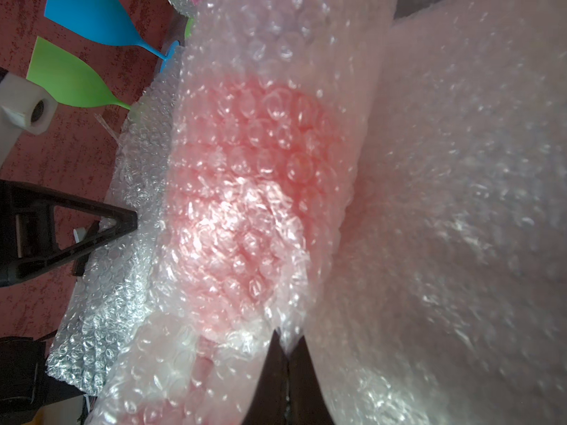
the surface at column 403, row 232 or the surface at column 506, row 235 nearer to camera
Going with the surface at column 506, row 235.
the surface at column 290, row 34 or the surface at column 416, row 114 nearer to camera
Going with the surface at column 290, row 34.
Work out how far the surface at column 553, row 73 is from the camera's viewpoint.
Approximately 9.0 centimetres.
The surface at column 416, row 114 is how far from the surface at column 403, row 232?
approx 5.7 centimetres
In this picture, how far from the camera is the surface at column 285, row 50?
Estimated at 8.0 centimetres.
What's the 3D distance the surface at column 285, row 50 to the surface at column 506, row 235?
Close to 10.5 centimetres.
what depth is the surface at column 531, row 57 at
9.6 centimetres.
